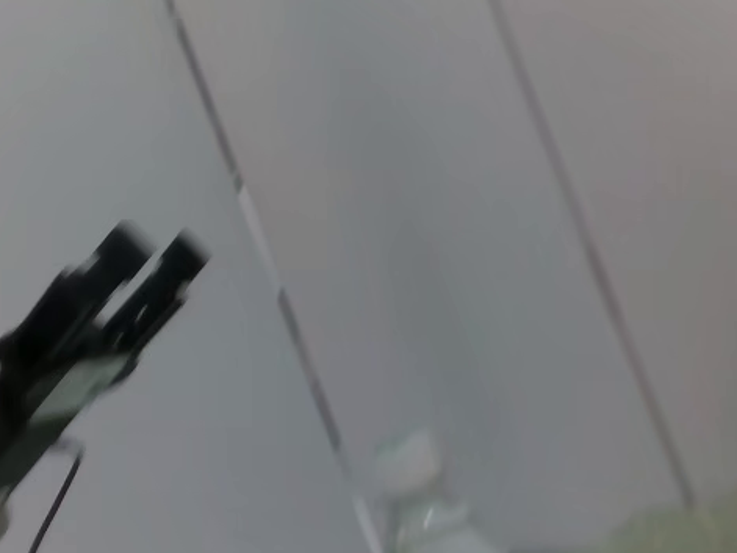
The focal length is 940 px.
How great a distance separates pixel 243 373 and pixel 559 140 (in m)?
0.44

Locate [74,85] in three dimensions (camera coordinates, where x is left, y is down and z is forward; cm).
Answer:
(29.4, -19.1, 93.6)

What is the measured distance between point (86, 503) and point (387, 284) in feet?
1.11

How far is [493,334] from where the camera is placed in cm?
77.8

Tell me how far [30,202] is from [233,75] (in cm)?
24.3

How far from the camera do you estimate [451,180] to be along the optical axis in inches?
30.19

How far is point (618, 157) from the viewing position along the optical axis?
0.63m

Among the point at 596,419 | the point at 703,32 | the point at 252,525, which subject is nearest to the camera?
the point at 703,32

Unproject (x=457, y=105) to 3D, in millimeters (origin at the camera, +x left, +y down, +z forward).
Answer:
(-70, -133, 739)

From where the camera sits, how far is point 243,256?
0.99m

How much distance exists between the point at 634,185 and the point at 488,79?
0.469 ft

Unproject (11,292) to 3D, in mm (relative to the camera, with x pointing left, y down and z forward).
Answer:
(331, 14, 874)

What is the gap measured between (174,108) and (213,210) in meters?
0.11

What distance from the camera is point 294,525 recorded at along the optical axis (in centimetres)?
95.5

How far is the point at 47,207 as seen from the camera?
0.90 metres

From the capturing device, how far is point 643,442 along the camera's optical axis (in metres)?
0.69

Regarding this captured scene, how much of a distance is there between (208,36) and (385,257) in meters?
0.33

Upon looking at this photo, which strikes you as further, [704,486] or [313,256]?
[313,256]

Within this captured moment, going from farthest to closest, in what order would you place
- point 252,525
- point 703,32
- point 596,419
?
point 252,525
point 596,419
point 703,32

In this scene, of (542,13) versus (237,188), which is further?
(237,188)

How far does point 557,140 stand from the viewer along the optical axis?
67.1 centimetres

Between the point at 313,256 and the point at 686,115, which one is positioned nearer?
the point at 686,115

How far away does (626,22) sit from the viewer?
1.974 ft
